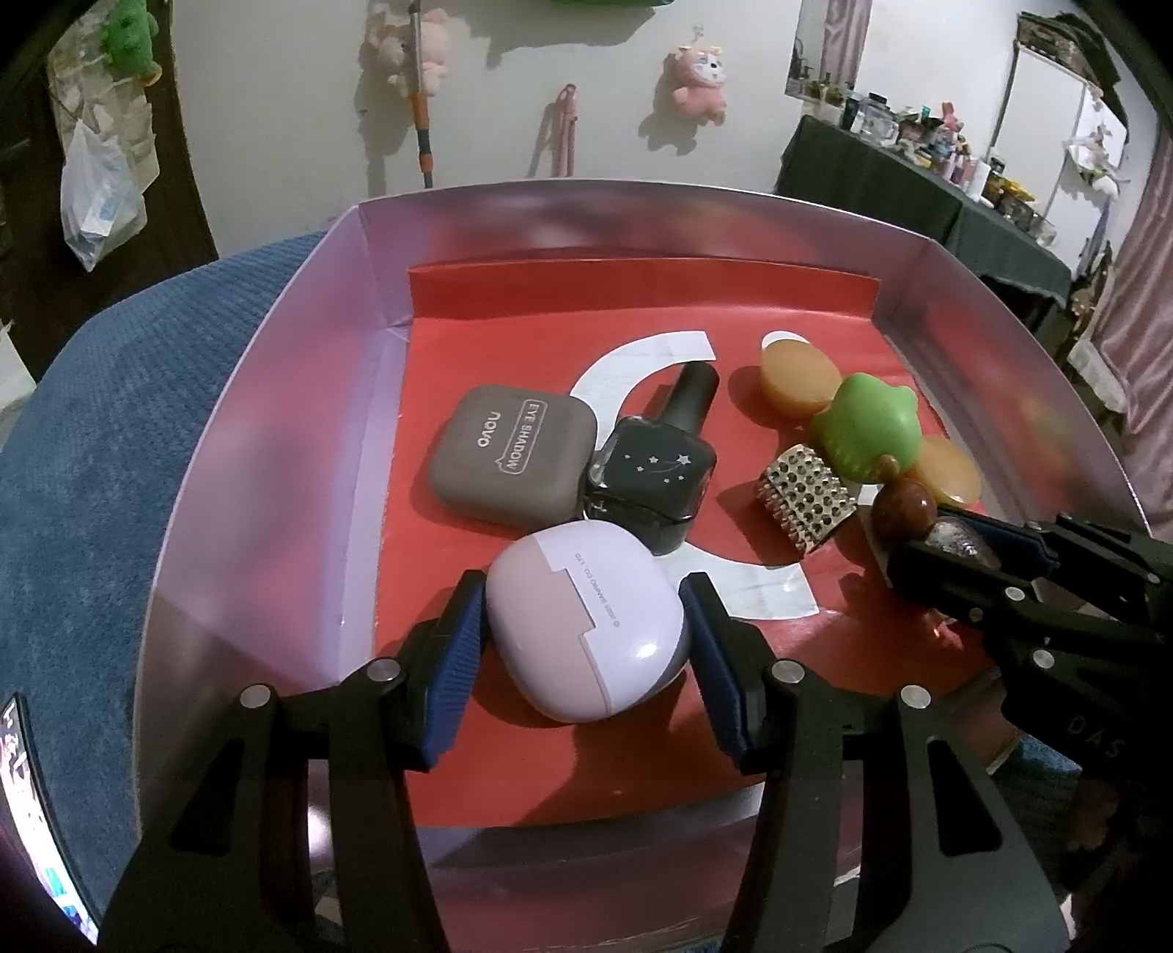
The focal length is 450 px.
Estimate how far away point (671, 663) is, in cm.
9.6
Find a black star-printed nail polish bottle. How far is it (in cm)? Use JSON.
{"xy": [649, 474], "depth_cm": 13.1}
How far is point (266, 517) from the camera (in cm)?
9.0
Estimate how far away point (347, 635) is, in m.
0.113
